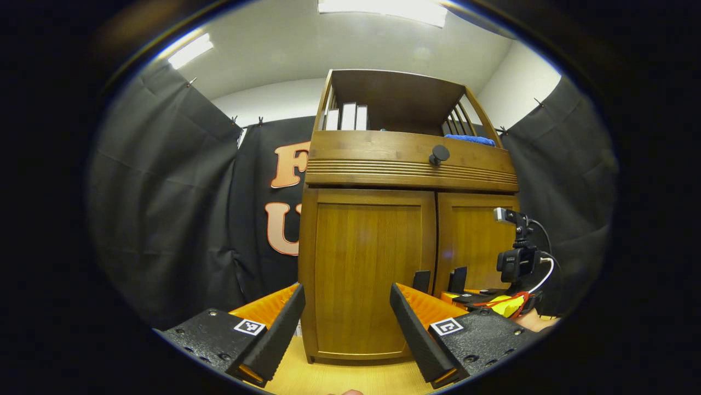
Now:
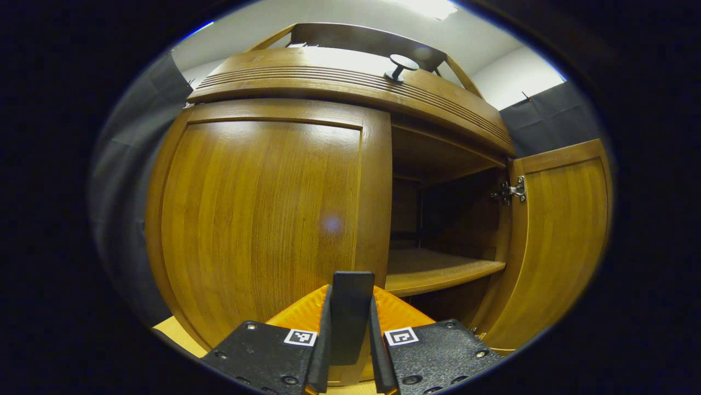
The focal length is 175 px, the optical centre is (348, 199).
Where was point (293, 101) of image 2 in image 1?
[381, 192]
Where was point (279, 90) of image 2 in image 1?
[370, 184]
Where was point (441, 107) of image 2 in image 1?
[464, 177]
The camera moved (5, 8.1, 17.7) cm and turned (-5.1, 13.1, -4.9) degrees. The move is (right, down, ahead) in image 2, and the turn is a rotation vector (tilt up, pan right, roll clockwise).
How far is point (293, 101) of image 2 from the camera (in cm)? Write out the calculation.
In image 1: (381, 192)
Lens distortion: too large to triangulate
Depth by eye ≈ 16.2 cm
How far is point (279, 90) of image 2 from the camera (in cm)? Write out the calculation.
In image 1: (370, 184)
Lens distortion: too large to triangulate
Depth by eye ≈ 15.6 cm
